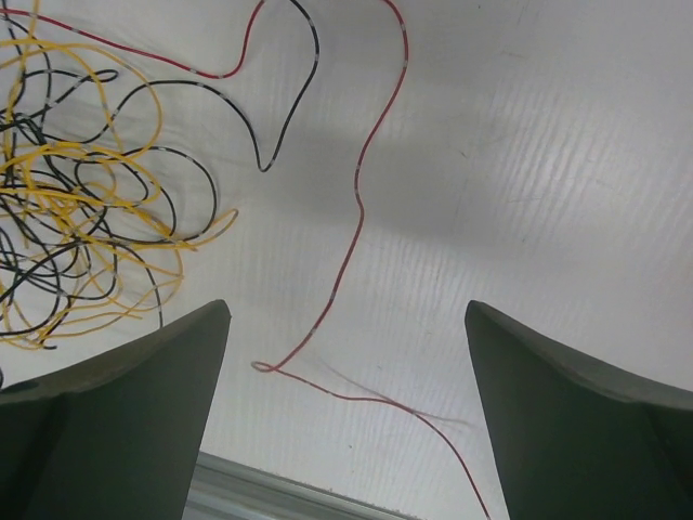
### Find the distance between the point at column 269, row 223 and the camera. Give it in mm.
218

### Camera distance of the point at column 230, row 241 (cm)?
22.6

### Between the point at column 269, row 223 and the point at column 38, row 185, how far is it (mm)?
131

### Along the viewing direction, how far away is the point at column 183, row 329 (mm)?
111

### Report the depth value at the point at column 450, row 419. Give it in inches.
9.4

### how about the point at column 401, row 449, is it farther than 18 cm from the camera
yes

